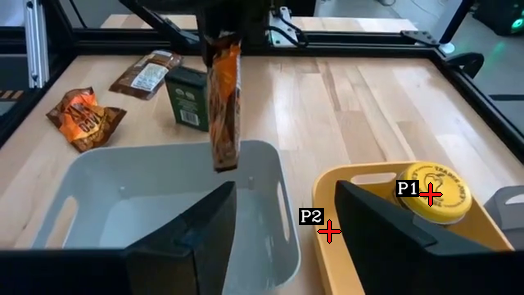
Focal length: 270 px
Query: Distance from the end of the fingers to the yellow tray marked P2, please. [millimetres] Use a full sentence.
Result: The Euclidean distance from the gripper fingertips to the yellow tray marked P2 is 203 mm.
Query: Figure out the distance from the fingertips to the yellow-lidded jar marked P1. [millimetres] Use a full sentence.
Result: Measured from the fingertips, the yellow-lidded jar marked P1 is 146 mm away.
